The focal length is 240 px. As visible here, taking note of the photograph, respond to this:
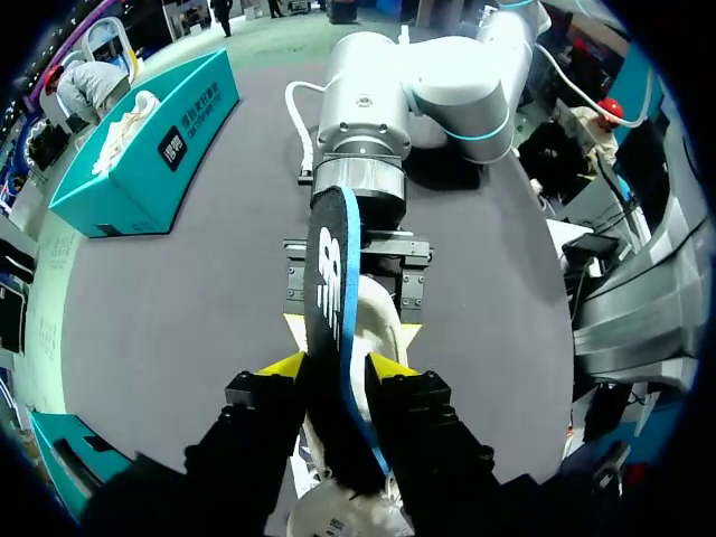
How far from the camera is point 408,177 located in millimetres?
320

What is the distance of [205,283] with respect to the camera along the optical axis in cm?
25.5

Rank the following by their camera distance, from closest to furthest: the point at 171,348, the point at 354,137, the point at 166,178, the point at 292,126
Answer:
the point at 354,137, the point at 171,348, the point at 166,178, the point at 292,126

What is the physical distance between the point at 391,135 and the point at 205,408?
34.9cm

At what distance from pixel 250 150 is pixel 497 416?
1.738ft

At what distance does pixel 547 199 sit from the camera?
128.0 cm

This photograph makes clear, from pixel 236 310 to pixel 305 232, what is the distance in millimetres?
124

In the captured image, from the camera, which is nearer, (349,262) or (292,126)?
(349,262)

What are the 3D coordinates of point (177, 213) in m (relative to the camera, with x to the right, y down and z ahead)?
(-0.266, -0.085, 0.290)

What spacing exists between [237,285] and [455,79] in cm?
31.8

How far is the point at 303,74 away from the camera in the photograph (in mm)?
452

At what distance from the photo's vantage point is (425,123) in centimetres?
37.7

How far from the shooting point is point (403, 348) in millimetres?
156

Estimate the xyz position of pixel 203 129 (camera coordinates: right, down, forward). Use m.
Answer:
(-0.257, -0.244, 0.305)

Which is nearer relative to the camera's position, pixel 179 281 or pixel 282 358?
pixel 282 358

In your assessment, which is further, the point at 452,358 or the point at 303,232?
the point at 303,232

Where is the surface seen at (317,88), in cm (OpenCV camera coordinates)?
(-4.8, -26.9, 28.0)

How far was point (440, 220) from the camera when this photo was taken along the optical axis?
11.63 inches

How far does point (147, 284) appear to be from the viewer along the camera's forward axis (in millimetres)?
248

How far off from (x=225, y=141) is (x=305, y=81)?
10.45 inches

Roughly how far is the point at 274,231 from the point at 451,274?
22.3cm

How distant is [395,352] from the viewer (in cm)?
15.4

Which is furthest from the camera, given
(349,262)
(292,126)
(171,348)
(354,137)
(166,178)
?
(292,126)
